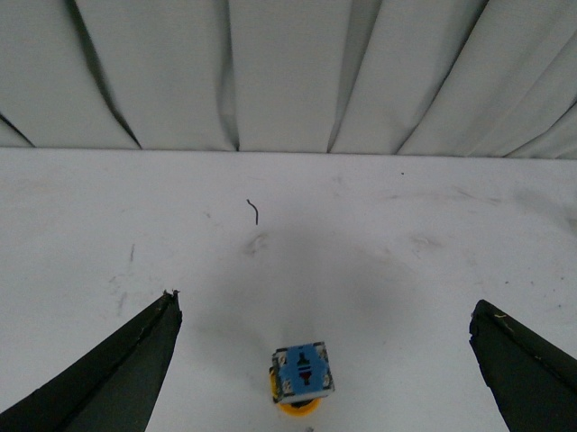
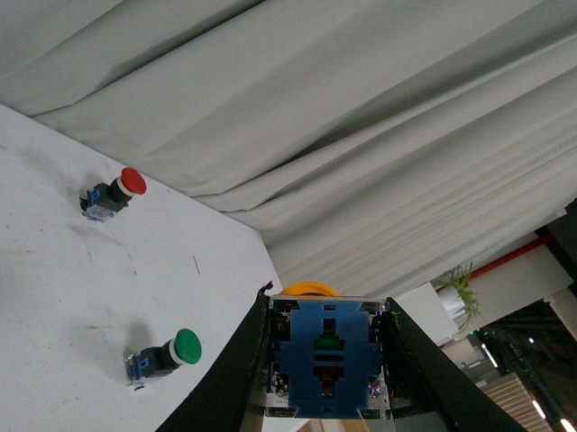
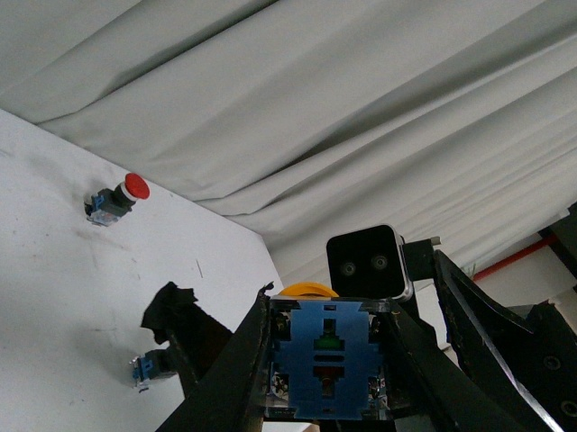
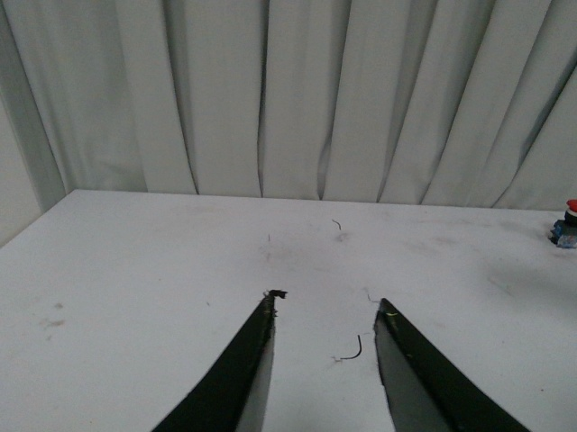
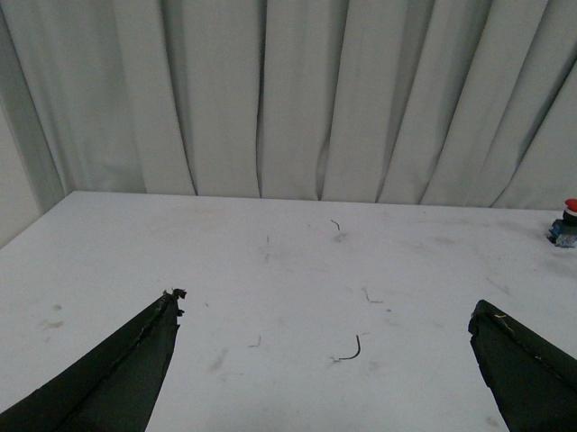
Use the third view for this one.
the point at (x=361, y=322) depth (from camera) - 8.8 centimetres
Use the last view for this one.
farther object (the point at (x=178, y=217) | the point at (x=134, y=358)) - the point at (x=178, y=217)
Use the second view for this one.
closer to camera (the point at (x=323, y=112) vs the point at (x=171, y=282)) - the point at (x=171, y=282)
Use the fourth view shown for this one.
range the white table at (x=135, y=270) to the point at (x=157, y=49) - 32.6 centimetres
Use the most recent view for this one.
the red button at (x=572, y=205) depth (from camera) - 57.5 centimetres
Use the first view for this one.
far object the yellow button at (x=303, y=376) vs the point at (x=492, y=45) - the point at (x=492, y=45)
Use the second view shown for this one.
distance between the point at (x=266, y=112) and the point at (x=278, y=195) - 28.3 centimetres
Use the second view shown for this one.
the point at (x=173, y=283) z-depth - 53.6 centimetres
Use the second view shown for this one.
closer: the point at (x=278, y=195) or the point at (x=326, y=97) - the point at (x=326, y=97)
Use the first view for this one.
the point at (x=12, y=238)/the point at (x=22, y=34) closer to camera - the point at (x=22, y=34)
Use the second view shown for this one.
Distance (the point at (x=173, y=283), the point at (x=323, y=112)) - 37.3 centimetres
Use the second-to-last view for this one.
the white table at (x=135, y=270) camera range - 50.8 centimetres
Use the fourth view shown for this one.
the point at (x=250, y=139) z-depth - 61.7 centimetres
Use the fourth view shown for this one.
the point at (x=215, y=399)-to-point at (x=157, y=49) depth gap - 46.6 centimetres
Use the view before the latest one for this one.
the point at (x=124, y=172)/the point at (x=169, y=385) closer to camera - the point at (x=169, y=385)
